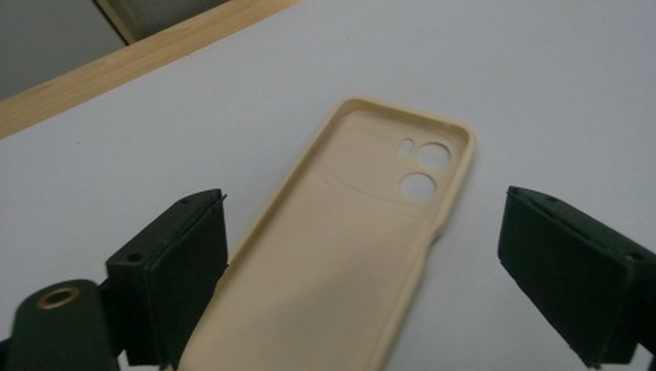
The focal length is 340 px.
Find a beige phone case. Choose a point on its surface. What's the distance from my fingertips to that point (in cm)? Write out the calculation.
Where the fingertips would meet: pixel (357, 207), depth: about 11.4 cm
Beige phone case: pixel (307, 311), depth: about 14.6 cm
Ahead = object depth - fingertip depth = 14.6 - 11.4 = 3.2 cm
Right of the fingertips: about -1.9 cm
Down from the fingertips: about 4.7 cm
Distance = sqrt(ahead^2 + right^2 + down^2) = sqrt(3.2^2 + (-1.9)^2 + 4.7^2) = 6.0 cm
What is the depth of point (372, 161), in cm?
18.4
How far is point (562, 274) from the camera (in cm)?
7.4
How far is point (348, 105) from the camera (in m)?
0.21
